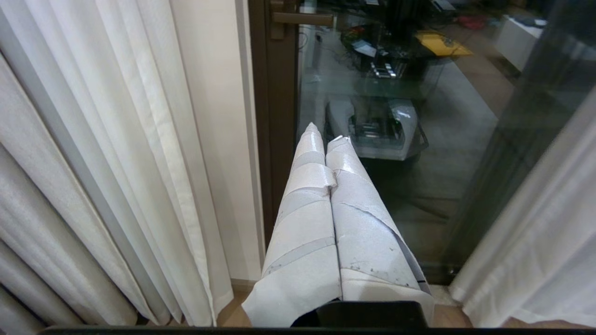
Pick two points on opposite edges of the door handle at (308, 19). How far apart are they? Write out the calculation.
Real span ≈ 11.8 cm
Endpoints: (271, 19), (333, 19)
Apparent span = 333 - 271 = 62 px
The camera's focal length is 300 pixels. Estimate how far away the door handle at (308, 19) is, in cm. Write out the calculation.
Depth = focal length * real span / apparent span = 300 * 11.8 / 62 = 57.1 cm
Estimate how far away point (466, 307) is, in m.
1.232
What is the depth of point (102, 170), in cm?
59.1
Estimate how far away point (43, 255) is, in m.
0.685
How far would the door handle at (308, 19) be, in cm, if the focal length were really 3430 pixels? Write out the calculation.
Depth = focal length * real span / apparent span = 3430 * 11.8 / 62 = 652.8 cm
